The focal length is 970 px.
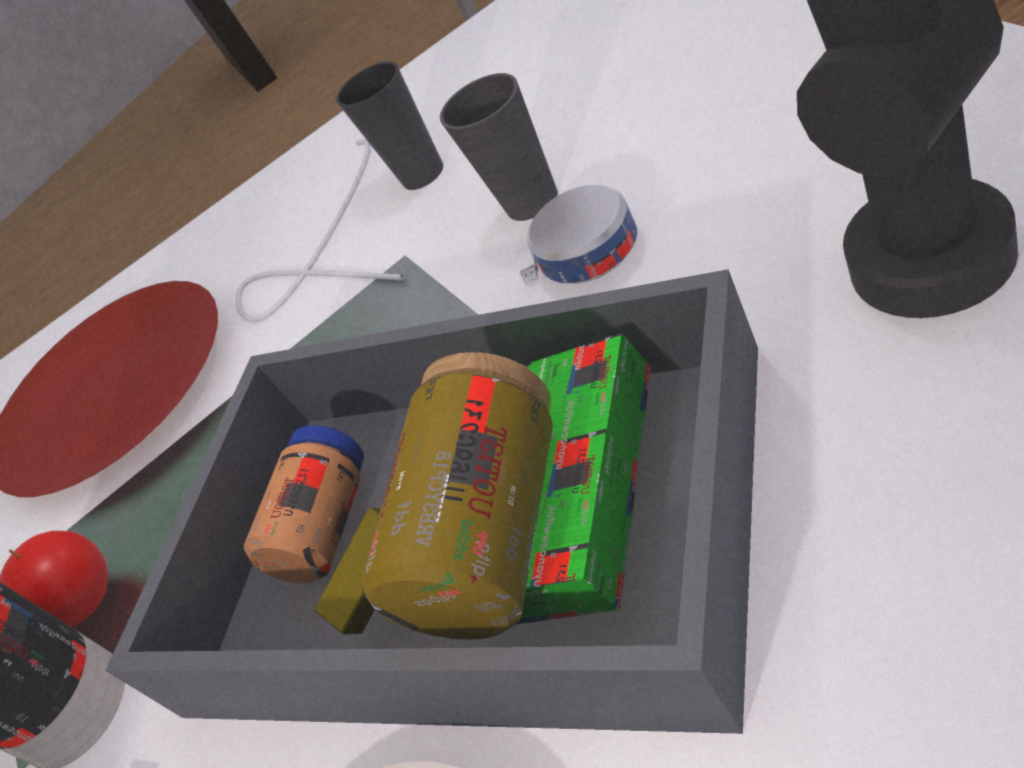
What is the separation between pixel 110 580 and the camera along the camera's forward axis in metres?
0.779

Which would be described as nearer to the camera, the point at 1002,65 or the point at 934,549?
the point at 934,549

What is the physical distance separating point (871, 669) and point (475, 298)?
0.446 m

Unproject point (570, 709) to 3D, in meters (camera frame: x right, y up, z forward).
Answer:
(0.031, -0.170, 0.506)

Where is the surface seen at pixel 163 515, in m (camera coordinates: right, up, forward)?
(-0.289, -0.109, 0.804)

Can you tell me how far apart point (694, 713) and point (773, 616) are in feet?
0.249

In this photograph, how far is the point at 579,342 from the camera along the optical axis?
2.156 feet

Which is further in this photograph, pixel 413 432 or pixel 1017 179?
pixel 1017 179

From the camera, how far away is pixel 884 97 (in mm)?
495

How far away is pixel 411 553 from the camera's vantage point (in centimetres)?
48.3

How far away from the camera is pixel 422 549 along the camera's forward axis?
48.2cm

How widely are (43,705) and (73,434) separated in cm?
36.2

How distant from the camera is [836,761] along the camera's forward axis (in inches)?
18.17

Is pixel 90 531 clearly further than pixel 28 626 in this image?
Yes

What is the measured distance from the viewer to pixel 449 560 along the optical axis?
478mm

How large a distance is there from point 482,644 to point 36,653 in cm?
29.7

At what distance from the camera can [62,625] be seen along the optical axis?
0.671 metres

